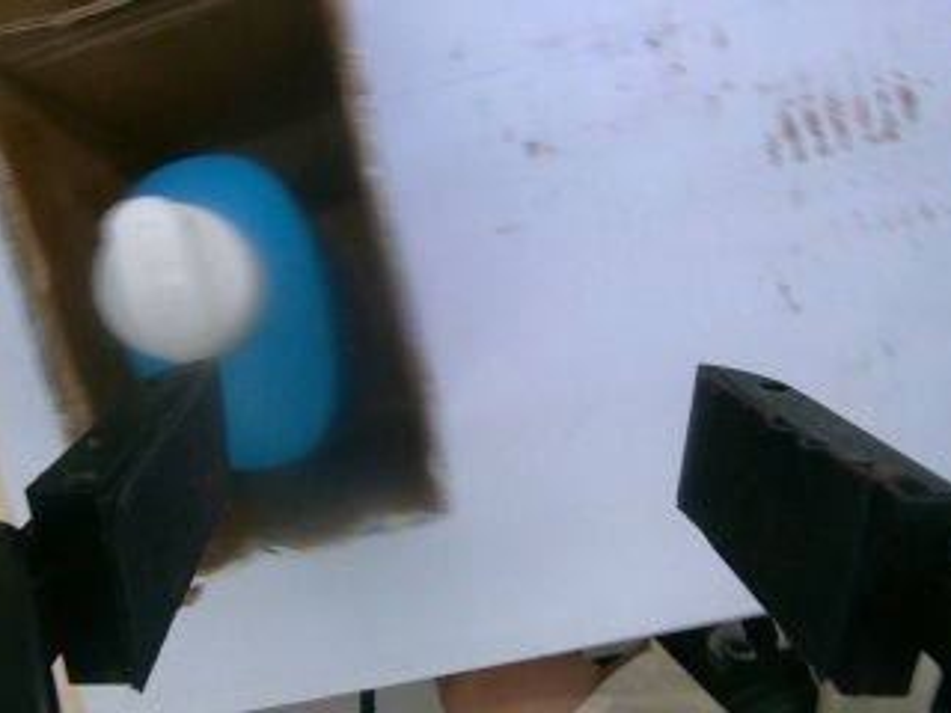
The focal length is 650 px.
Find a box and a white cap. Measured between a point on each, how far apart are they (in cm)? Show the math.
Box: pixel (49, 164), depth ≈ 18.7 cm
White cap: pixel (173, 277), depth ≈ 12.8 cm
Gap in the image plane ≈ 6.9 cm
Depth gap = 18.7 − 12.8 = 5.9 cm
Distance = √(gap in the image plane² + depth gap²) = √(6.9² + 5.9²) = 9.1 cm
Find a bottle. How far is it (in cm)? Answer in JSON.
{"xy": [280, 349], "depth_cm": 15.4}
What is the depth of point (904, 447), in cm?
32.3
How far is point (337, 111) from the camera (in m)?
0.318
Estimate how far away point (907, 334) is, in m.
0.319
